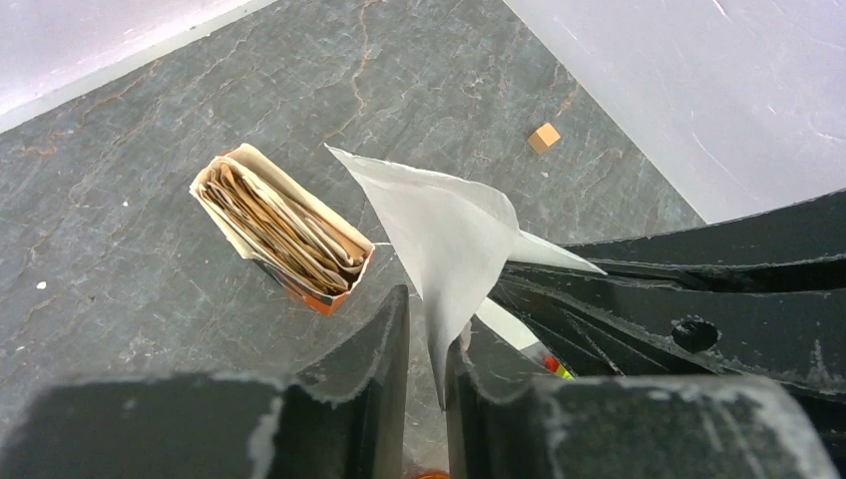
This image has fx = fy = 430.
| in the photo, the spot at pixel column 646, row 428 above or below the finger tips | below |
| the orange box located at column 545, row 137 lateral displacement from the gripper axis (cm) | right 14.7 |
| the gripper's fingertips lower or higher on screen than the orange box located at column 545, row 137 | lower |
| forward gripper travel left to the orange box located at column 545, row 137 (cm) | 35.7 |
